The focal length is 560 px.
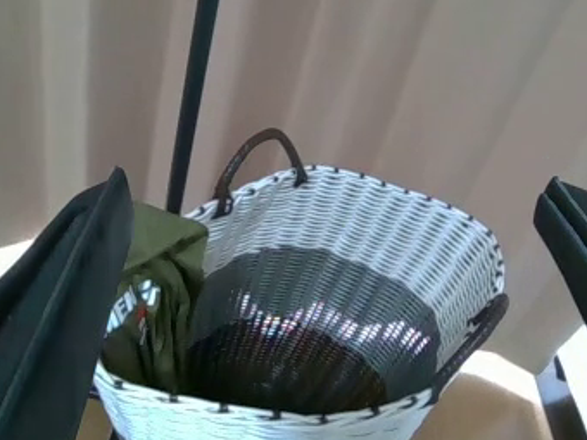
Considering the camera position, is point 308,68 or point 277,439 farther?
point 308,68

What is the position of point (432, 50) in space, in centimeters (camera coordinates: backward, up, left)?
(-79.0, 24.0, -19.7)

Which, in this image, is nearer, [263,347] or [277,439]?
[277,439]

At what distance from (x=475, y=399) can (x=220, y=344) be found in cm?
51.2

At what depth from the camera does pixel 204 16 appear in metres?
0.663

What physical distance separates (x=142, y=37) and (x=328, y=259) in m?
0.419

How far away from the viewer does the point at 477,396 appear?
3.415 feet

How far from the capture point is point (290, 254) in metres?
0.829

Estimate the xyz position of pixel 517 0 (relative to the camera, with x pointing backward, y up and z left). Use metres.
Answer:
(-0.748, 0.296, -0.301)

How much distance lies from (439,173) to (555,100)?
204mm

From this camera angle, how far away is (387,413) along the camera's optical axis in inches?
18.00

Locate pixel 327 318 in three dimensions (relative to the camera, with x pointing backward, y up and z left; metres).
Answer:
(-0.884, -0.155, -0.053)

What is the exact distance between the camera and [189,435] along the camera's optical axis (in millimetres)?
455

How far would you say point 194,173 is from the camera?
934 mm

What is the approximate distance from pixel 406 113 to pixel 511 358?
61.9 cm

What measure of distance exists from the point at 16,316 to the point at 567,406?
3.628ft

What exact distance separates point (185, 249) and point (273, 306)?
348 mm

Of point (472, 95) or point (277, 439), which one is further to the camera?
point (472, 95)

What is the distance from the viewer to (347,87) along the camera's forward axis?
2.706 feet

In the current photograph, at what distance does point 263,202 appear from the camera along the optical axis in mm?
712

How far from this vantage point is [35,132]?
0.861m
